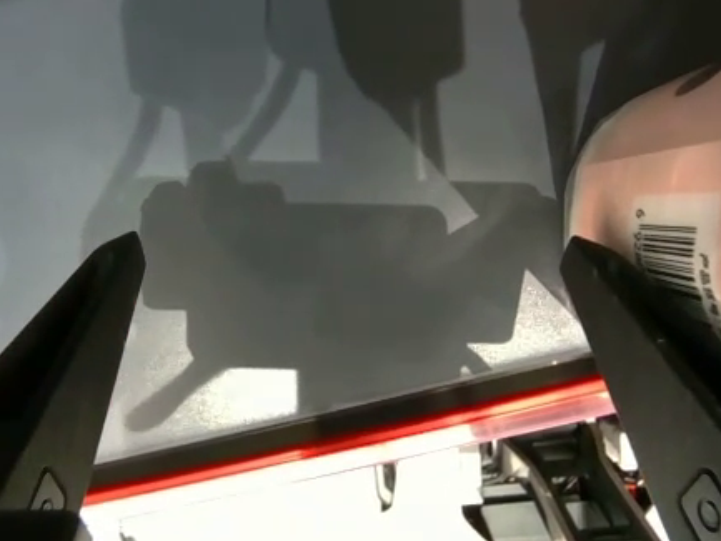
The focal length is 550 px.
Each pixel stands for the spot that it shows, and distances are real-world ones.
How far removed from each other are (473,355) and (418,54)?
3.15 inches

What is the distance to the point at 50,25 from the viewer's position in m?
0.13

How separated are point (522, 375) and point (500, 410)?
0.037 ft

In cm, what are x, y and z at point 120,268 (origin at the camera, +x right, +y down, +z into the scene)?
(-5.1, 0.0, 11.3)

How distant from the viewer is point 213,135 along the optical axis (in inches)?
5.43

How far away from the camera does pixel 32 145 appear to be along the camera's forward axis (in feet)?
0.45

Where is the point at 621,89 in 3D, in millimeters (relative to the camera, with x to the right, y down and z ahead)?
(64, -45, 141)

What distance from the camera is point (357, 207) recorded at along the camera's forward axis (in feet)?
0.47

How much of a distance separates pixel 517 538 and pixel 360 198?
976mm

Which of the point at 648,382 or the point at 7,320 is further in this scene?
the point at 7,320

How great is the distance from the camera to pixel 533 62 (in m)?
0.14

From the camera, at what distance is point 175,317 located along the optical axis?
0.14m

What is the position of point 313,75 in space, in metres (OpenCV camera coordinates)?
(-0.012, -0.049, 0.137)

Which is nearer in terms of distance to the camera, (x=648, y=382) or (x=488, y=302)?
(x=648, y=382)

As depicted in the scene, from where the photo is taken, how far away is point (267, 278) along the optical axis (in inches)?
5.70

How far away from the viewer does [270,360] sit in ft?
0.49

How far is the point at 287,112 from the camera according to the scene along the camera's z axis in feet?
0.45

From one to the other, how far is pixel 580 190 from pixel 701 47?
1.76 inches

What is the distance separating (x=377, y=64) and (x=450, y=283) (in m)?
0.06

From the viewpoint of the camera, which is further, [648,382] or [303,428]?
[303,428]

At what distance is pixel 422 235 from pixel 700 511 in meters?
0.08
